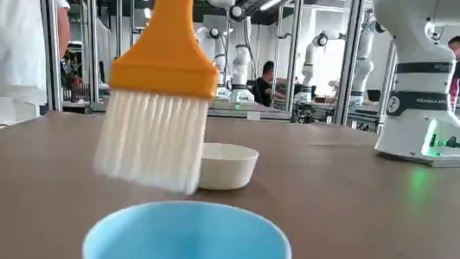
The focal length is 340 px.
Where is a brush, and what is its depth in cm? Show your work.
Position in the image: (159, 96)
Edge pixels: (112, 64), (216, 85)
Size in the image = √((216 − 112)² + (85 − 64)²) = 106 px
Real size ≈ 5.0 cm
Distance = focal length × real size / size in the image = 340 × 5.0 / 106 = 16.0 cm
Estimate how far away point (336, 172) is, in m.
0.600
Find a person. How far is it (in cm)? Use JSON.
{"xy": [3, 27], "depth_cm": 112.4}
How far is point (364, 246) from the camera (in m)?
0.316
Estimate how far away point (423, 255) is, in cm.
30.3
